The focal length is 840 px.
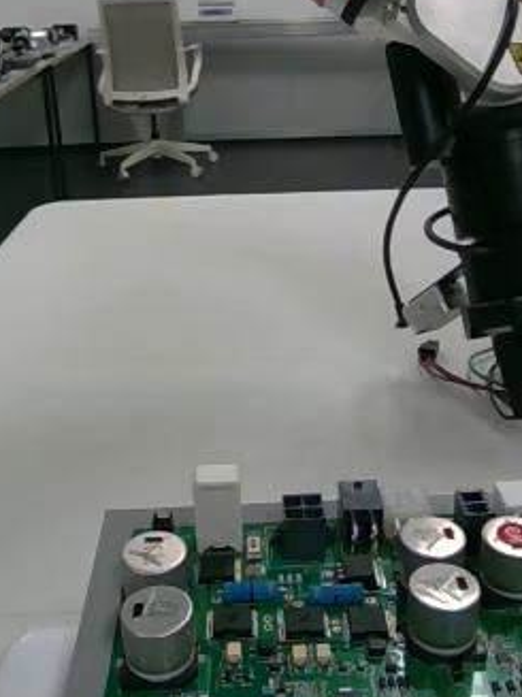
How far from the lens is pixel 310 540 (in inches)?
9.68

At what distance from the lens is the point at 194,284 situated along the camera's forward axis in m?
0.898

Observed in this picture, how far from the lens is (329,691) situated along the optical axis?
20.6 centimetres

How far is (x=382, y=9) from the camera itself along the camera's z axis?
1.873 feet

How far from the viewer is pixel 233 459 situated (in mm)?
579

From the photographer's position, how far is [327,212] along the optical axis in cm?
114.3

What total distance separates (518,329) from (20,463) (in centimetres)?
35.0

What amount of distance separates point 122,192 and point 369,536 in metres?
4.032

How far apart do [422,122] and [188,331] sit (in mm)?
302

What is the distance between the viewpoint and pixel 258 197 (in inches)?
48.43

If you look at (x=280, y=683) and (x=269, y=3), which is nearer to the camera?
(x=280, y=683)

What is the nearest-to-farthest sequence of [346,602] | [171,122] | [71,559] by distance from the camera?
[346,602] → [71,559] → [171,122]

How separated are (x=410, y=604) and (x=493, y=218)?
409mm

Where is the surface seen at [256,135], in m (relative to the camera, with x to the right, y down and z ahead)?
(-0.026, -1.318, 5.090)

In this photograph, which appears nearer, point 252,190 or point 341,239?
point 341,239

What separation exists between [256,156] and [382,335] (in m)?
4.317

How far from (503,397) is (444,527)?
0.430 meters

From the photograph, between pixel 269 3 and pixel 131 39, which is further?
pixel 269 3

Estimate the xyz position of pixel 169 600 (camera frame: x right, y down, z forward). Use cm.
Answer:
(-2.2, 6.2, 21.2)

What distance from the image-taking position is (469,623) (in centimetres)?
21.0

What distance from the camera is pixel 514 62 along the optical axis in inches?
21.57

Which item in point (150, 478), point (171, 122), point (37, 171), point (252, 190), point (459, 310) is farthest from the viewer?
point (171, 122)

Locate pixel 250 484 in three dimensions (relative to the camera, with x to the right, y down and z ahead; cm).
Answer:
(-0.7, 8.7, 54.9)
